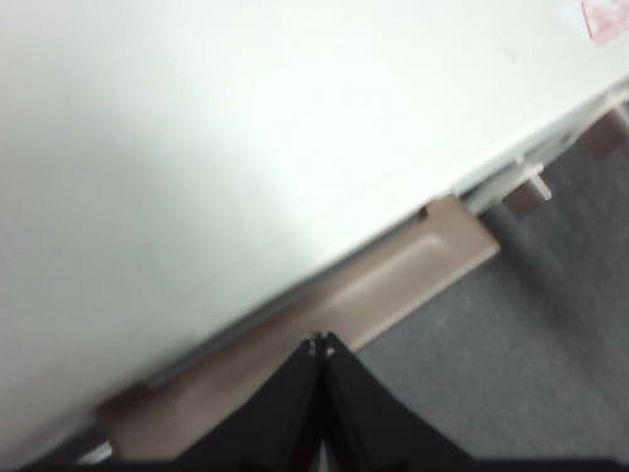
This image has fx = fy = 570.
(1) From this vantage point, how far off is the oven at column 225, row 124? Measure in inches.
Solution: Roughly 7.1 in.
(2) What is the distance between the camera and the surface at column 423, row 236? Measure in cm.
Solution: The depth is 19.2 cm.
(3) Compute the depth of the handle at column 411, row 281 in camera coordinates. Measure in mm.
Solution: About 184 mm.
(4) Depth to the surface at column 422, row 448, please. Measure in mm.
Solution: The camera is 81 mm from the surface at column 422, row 448.
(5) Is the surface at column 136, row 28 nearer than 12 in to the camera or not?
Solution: Yes.
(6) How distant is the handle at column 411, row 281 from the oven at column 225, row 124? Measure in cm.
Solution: About 7.8 cm apart.
